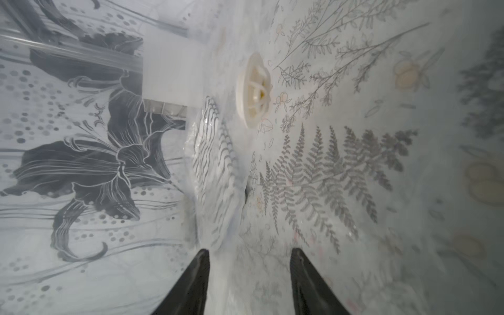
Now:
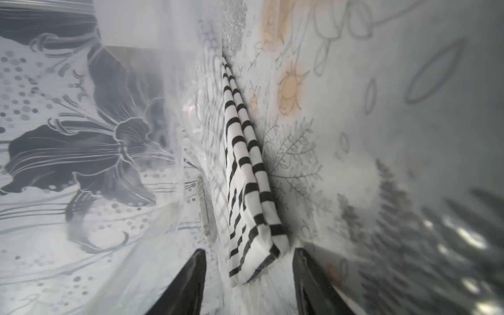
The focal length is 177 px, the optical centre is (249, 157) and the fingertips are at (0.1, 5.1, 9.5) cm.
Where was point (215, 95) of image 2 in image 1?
[214, 138]
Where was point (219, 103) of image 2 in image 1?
[217, 143]
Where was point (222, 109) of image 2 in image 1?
[219, 144]
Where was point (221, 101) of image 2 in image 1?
[218, 142]
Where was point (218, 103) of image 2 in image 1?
[216, 143]
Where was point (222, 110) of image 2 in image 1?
[219, 145]
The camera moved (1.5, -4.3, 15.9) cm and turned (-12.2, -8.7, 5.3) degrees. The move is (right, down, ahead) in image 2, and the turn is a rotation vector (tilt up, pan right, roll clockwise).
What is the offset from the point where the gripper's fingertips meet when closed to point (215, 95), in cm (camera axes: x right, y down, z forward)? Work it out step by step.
In image 1: (214, 138)
Lens distortion: small
Corrected for the turn = (214, 138) rotated by (12.2, 8.7, -5.3) degrees = (237, 101)
Disparity in x = 237 - 215 = 22 px
Pixels from centre = 237 - 249 = -12 px
Depth = (focal length * move right - pixels from centre * move ahead) / disparity = (177 * 1.5 - (-12) * 15.9) / 22 = (265.5 - (-190.8)) / 22 = 456.3 / 22 = 20.7 cm
Right of the camera ~ -4.0 cm
Down from the camera ~ -6.8 cm
Offset = (right, down, depth) - fingertips = (-4.0, -6.8, 20.7) - (0.1, 5.1, 9.5) = (-4.1, -11.9, 11.2) cm
Between the fingers? no
